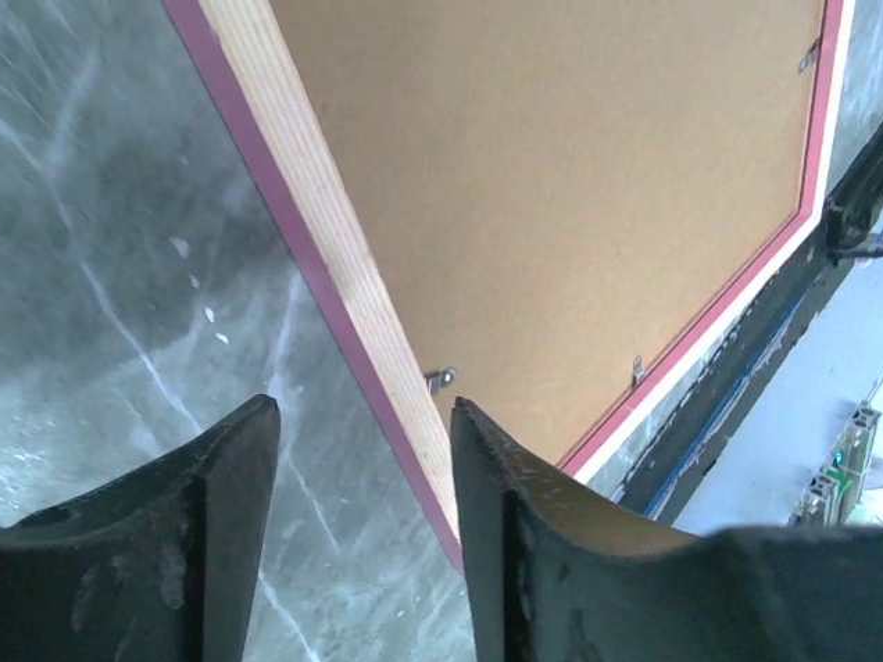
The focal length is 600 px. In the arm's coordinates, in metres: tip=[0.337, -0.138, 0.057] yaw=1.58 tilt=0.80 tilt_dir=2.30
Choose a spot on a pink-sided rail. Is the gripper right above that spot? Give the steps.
Pink-sided rail: at (353, 353)
Going straight down, the gripper lands at: (270, 342)
Gap right in the picture ≈ 0.025 m
Gap up in the picture ≈ -0.007 m
Picture right, in the arm's axes = (cos(yaw), sin(yaw)) = (cos(1.58), sin(1.58)) = (-0.009, 1.000)
Picture up, in the arm's axes = (-sin(yaw), cos(yaw)) = (-1.000, -0.009)
Move = gap right × picture right + gap up × picture up = 0.025 × (-0.009, 1.000) + (-0.007) × (-1.000, -0.009) = (0.007, 0.025) m
Target = tip + move = (0.337, -0.138) + (0.007, 0.025) = (0.344, -0.113) m
Distance to move = √(0.007² + 0.025²) = 0.026 m
Lined up (within 0.02 m)? 0.026 ≥ 0.02, so no
